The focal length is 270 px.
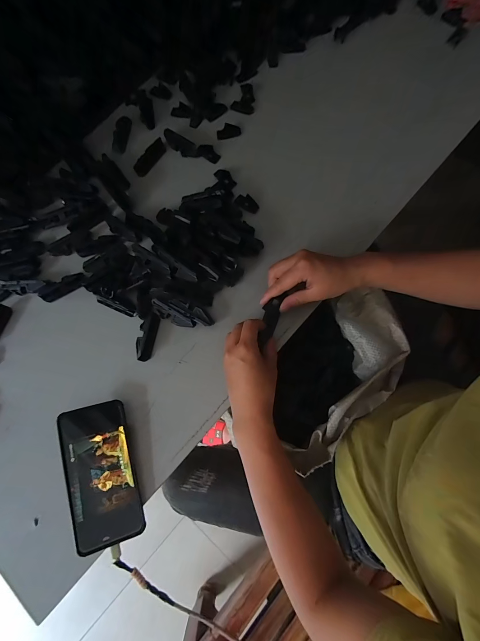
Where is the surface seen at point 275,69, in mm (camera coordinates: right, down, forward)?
(66, -473, 565)

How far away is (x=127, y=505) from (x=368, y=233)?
1.758 ft

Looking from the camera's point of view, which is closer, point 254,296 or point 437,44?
point 254,296

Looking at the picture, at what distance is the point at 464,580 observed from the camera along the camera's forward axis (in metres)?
0.153

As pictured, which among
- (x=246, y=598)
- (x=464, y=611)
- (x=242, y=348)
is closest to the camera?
(x=464, y=611)

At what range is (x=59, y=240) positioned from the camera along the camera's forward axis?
43.9 cm

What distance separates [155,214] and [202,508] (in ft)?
1.624

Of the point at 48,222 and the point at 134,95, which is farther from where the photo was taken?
the point at 134,95

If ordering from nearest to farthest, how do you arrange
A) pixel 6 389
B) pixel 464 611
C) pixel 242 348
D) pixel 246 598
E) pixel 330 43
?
pixel 464 611 → pixel 242 348 → pixel 6 389 → pixel 246 598 → pixel 330 43

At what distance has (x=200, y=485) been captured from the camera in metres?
0.428

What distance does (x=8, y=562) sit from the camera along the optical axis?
0.307m

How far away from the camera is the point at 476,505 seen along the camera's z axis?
17.4 cm

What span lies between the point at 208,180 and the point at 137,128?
0.181 metres

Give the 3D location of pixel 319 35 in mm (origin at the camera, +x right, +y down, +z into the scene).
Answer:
(149, -537, 573)

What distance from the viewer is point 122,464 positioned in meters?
0.335

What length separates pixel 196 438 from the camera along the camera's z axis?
0.356 metres

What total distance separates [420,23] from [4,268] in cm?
87.6

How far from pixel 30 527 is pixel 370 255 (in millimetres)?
571

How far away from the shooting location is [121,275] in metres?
0.420

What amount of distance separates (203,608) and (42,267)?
90.7 centimetres

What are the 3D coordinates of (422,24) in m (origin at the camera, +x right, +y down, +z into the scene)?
(0.344, -0.556, 0.583)

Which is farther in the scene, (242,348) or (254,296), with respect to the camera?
(254,296)

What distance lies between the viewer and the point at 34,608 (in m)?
0.295
